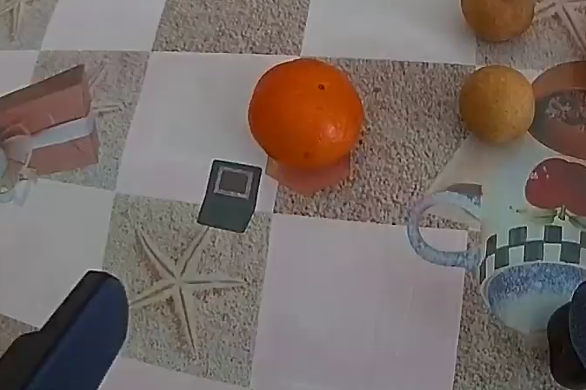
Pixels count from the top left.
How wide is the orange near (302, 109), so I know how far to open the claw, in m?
The orange near (302, 109): about 0.036 m.
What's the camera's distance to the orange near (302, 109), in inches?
Around 6.4 in.
